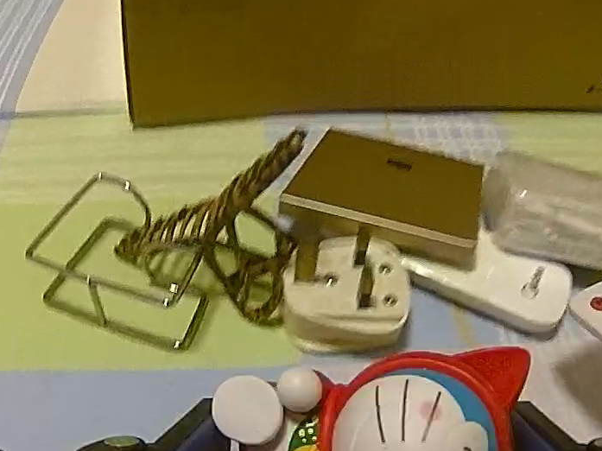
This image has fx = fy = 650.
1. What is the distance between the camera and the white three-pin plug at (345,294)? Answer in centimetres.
25.1 cm
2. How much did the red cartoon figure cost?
Can't tell from the photo.
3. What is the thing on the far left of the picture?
It's a bent metal wire frame, a bit like a small folding stand.
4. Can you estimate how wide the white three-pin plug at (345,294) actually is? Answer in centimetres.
5.1 cm
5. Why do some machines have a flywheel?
A flywheel stores spinning energy so the machine runs more smoothly.
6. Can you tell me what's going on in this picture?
An assortment of small household items, including a plug, a wire frame, a braided brown object, boxes and a colourful cartoon toy, is spread out on a patterned pastel cloth.
